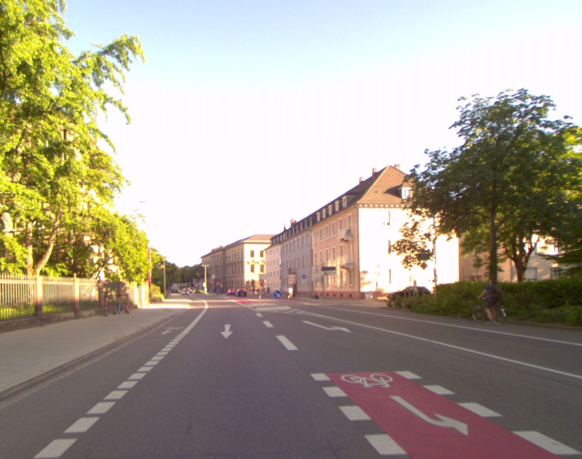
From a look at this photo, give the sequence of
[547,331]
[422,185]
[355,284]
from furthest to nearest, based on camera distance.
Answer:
[355,284]
[422,185]
[547,331]

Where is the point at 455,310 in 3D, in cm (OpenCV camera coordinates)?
(818, 422, 2150)

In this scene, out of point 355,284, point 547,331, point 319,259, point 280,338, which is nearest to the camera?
point 280,338

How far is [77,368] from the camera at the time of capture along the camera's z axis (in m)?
7.98

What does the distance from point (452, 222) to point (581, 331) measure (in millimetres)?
9715

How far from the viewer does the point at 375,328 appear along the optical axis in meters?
15.4

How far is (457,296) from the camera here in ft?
75.3

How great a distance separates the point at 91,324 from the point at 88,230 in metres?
14.5

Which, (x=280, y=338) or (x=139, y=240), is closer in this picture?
(x=280, y=338)

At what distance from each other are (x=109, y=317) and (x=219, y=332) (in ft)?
29.9

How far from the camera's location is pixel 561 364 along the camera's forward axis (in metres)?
8.65

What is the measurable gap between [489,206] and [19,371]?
2149 cm

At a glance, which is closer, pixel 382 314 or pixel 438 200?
pixel 438 200

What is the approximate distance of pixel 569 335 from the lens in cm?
1439

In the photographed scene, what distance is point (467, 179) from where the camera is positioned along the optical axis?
18.6m

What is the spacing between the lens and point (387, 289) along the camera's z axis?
49084 mm

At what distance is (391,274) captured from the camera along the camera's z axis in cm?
4957

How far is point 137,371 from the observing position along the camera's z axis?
26.1ft

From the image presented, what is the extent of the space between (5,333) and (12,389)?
8059 millimetres

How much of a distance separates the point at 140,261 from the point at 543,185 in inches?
902

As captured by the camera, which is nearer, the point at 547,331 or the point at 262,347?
the point at 262,347

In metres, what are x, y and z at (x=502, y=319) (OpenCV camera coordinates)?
(8.01, 3.58, 16.54)

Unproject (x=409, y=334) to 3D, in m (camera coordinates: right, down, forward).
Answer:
(3.83, 3.54, 13.71)
